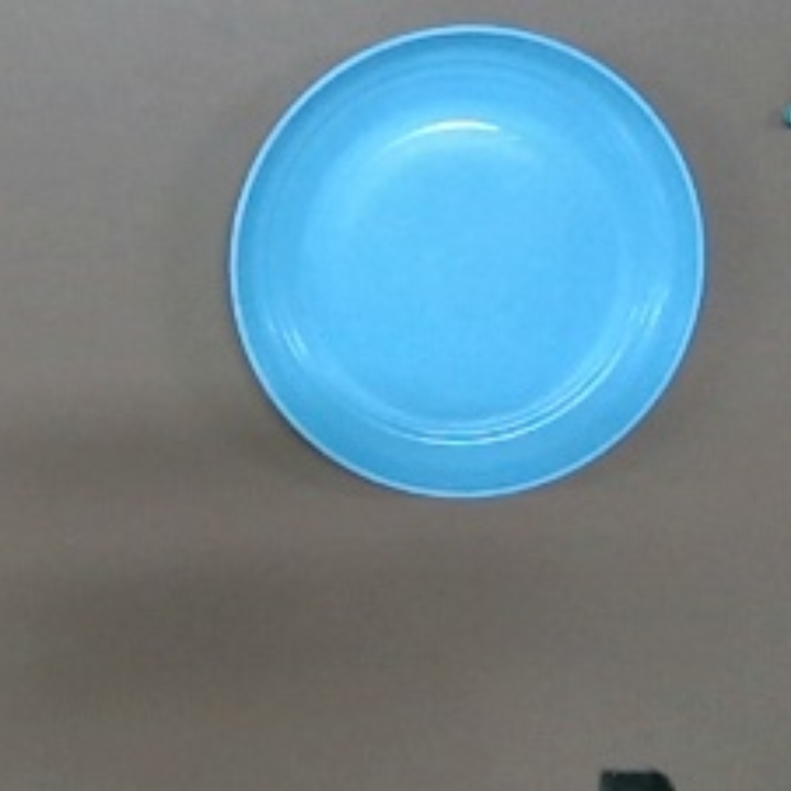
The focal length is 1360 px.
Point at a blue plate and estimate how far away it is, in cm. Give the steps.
Position in the image: (467, 239)
Edge pixels: (232, 262), (701, 262)
Size in pixels = 701 - 232 = 469 px
Physical size ≈ 19.6 cm
Distance = focal length · physical size / size in pixels = 1360 · 19.6 / 469 = 56.8 cm
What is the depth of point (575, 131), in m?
0.577
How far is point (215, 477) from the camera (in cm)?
60.1
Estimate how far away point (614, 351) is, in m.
0.585
